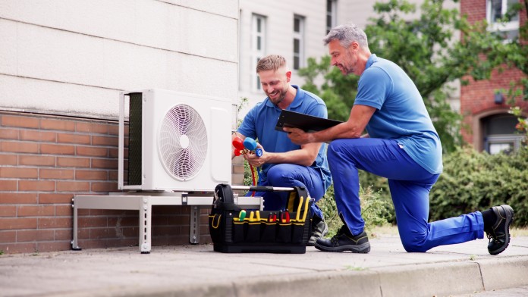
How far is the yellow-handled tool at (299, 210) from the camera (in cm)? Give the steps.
Edge pixels: (300, 197), (298, 221)
True size parallel to the image plane ≈ 16.9 cm
Size in pixels = √((300 − 298)² + (221 − 197)²) = 24 px
Focal length ≈ 850 px
Depth = focal length × true size ÷ size in pixels = 850 × 16.9 ÷ 24 = 598.5 cm
